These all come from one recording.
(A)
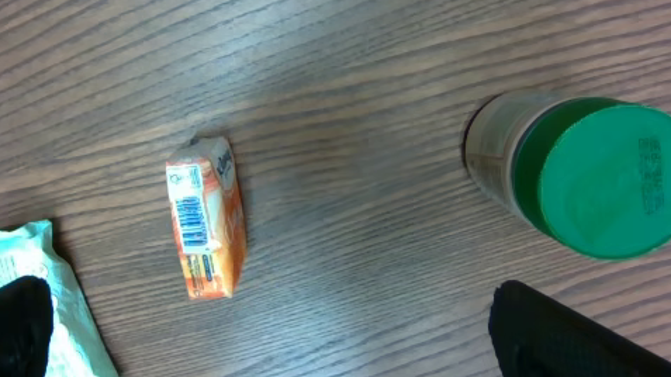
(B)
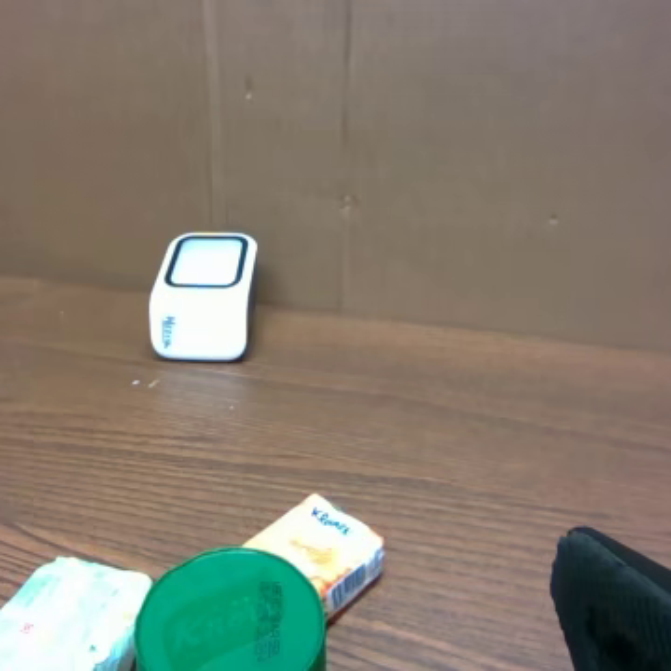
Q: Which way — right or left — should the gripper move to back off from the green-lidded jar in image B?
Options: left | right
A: right
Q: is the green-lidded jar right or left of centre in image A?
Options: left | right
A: right
